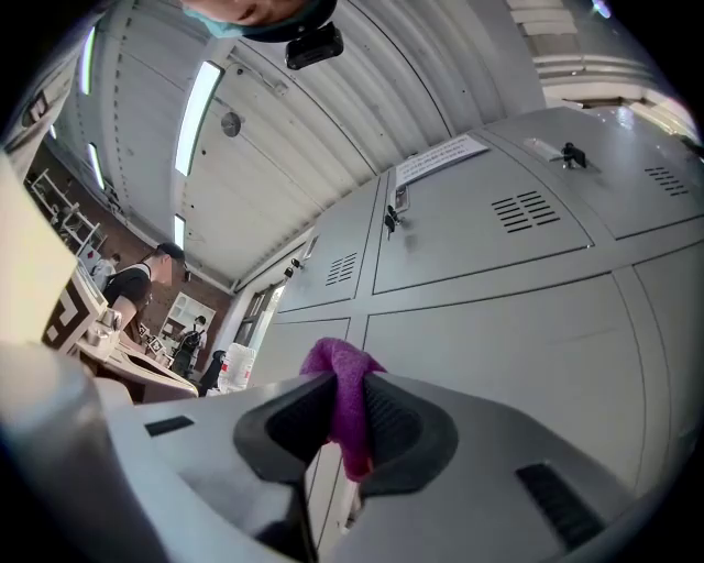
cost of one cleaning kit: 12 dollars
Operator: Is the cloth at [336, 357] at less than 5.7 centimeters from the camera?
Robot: no
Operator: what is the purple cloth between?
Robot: the black gripper jaws
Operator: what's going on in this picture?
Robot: a gripper is holding up a purple cloth in front of grey metal lockers, with a few people working in the room behind.
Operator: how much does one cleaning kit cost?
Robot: one cleaning kit costs 12 dollars.
